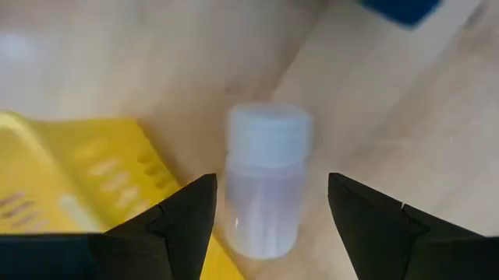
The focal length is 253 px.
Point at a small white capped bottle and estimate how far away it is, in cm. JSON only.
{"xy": [263, 197], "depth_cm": 11.6}
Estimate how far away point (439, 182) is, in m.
0.12
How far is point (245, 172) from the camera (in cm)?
11.5
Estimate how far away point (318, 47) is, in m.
0.10
